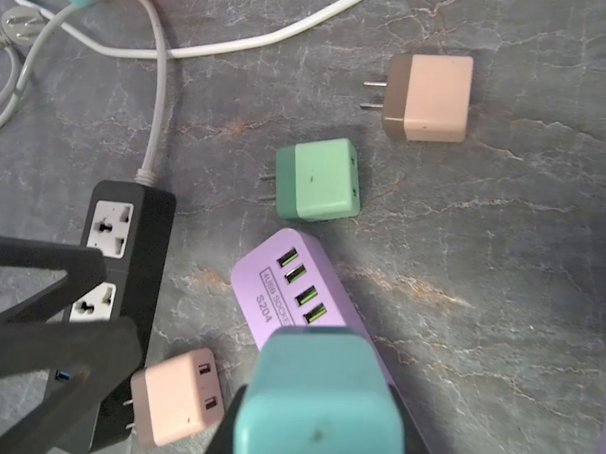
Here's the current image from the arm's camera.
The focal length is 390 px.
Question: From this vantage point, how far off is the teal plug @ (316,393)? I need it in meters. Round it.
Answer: 0.07

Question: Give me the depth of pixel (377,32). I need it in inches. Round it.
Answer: 10

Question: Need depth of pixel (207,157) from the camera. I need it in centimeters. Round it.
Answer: 28

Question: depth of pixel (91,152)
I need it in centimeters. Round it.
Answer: 33

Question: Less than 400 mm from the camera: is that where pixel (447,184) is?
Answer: Yes

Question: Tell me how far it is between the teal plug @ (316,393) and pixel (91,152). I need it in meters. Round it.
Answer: 0.33

